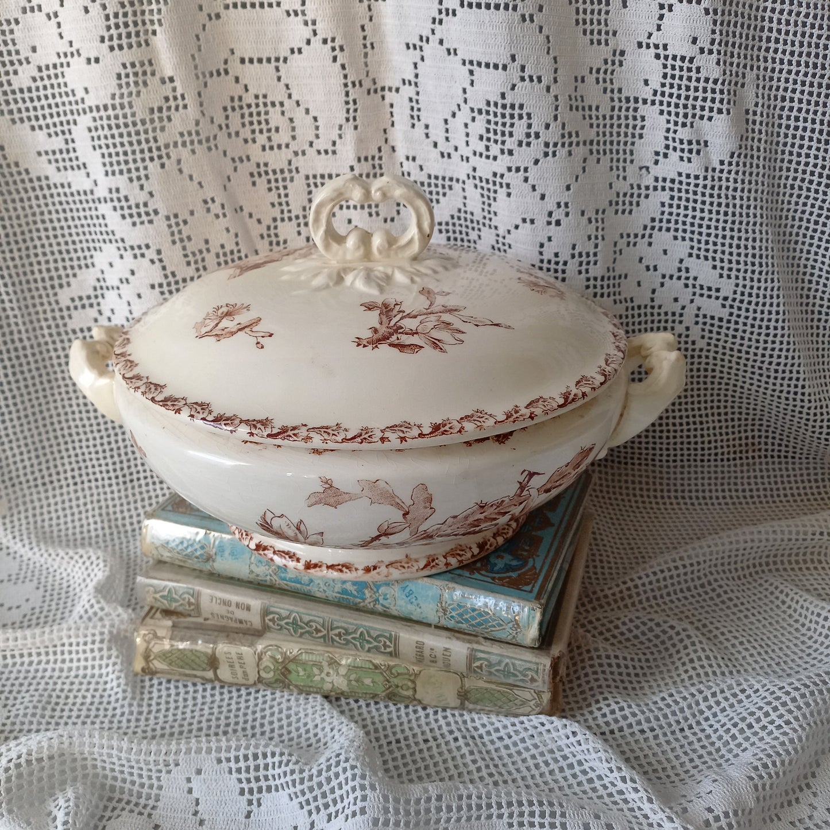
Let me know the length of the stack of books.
22.7 centimetres
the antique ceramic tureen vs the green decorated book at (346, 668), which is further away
the green decorated book
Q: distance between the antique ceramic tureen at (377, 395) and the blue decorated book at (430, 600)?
14.1 centimetres
